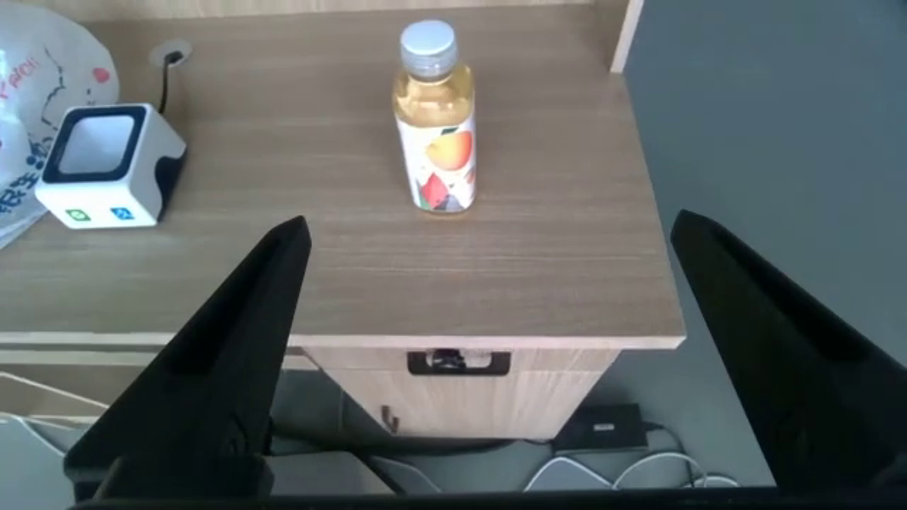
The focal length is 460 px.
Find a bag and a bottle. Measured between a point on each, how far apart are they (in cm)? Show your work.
Bag: pixel (58, 72), depth ≈ 48.3 cm
Bottle: pixel (432, 84), depth ≈ 33.4 cm
Gap across the image ≈ 40.8 cm
Depth gap = 48.3 - 33.4 = 14.9 cm
Total distance = sqrt(gap across the image^2 + depth gap^2) = sqrt(40.8^2 + 14.9^2) = 43.4 cm
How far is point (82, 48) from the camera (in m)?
0.529
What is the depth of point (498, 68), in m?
0.583
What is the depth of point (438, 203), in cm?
44.0
